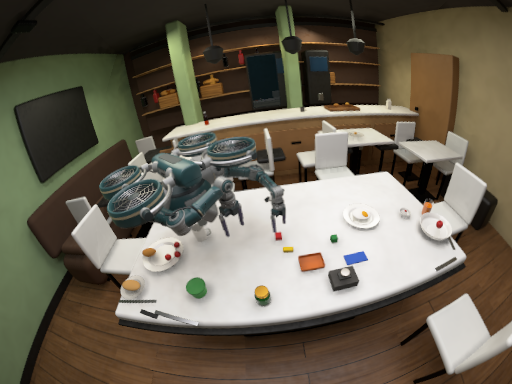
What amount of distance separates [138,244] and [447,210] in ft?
9.959

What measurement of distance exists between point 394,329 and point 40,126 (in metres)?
4.361

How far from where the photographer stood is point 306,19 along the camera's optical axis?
3257mm

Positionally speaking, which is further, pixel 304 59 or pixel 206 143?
pixel 304 59

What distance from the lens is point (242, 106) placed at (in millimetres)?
4106

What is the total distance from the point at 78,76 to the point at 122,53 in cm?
165.6

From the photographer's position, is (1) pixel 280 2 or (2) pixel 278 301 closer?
(2) pixel 278 301

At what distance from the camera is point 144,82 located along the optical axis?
3.622 metres

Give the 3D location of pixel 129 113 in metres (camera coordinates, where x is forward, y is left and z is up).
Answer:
(3.888, 2.929, 1.818)

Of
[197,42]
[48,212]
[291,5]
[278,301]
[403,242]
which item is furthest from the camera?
[197,42]

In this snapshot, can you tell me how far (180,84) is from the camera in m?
2.991

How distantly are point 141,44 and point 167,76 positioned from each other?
1.082m

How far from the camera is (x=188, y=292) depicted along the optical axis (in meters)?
0.886

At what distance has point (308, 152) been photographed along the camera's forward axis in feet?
9.453

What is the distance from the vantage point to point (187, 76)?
2.940m

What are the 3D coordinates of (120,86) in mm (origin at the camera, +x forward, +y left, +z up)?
(3450, 3017, 2349)

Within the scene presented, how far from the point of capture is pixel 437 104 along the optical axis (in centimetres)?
220.3

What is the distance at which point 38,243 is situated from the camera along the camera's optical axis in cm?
144.2

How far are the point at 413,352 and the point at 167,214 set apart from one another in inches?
75.41

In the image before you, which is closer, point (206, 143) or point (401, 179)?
point (206, 143)

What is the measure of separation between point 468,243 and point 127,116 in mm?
6424

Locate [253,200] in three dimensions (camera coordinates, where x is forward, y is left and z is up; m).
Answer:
(1.600, 0.020, -0.066)

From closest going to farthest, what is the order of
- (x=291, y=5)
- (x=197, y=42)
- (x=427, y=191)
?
(x=427, y=191) → (x=291, y=5) → (x=197, y=42)
